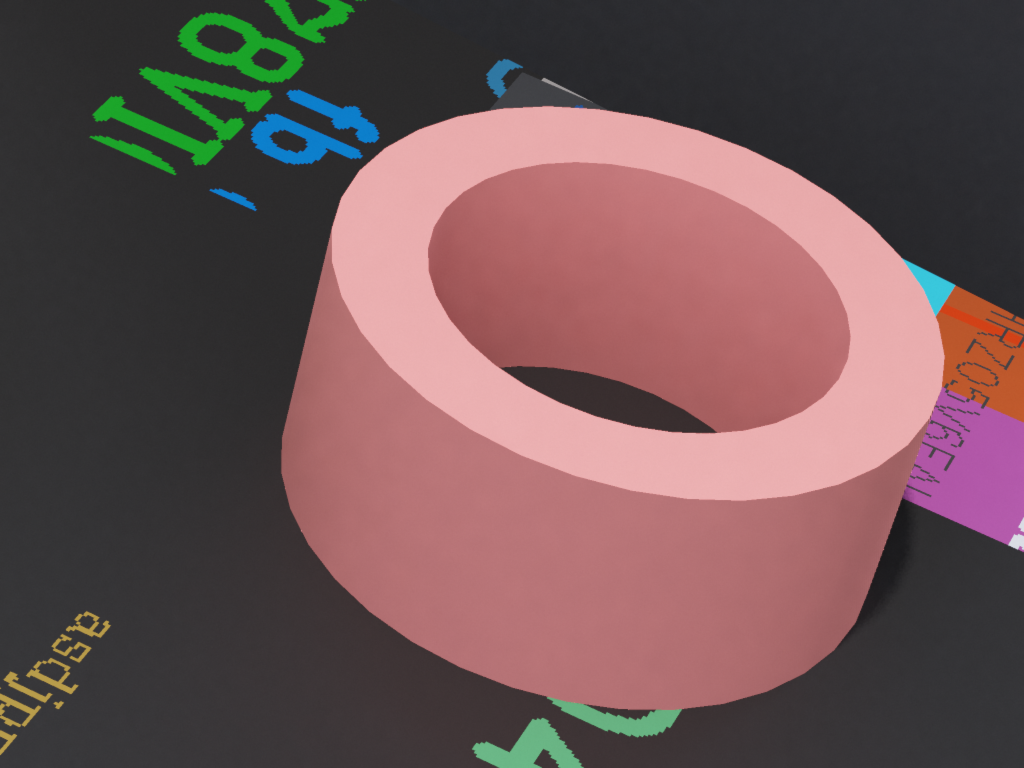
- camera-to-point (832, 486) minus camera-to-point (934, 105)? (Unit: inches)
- approx. -4.8 inches
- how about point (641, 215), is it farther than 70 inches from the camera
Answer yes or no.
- no
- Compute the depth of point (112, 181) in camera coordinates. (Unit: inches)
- approx. 31.3 inches
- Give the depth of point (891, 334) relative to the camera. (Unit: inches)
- approx. 28.7 inches
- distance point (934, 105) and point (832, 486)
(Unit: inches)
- approx. 5.7 inches
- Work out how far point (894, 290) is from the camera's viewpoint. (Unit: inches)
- approx. 29.1 inches
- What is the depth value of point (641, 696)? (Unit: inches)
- approx. 27.9 inches
